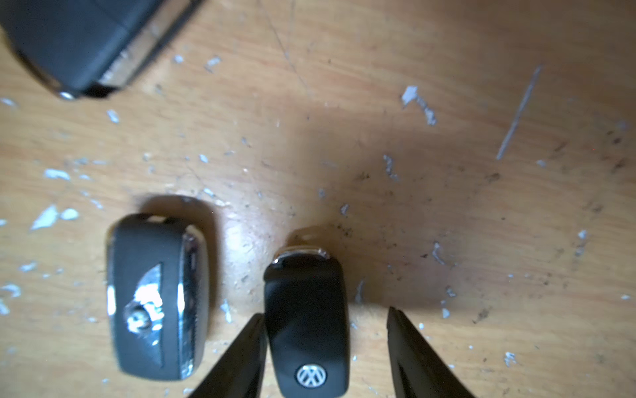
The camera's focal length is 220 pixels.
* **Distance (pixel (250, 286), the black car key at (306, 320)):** 31 millimeters
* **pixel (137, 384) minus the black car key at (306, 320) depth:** 29 millimeters
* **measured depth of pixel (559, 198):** 92 millimeters
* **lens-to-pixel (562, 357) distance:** 115 millimeters
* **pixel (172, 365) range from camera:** 89 millimeters
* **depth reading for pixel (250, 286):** 100 millimeters
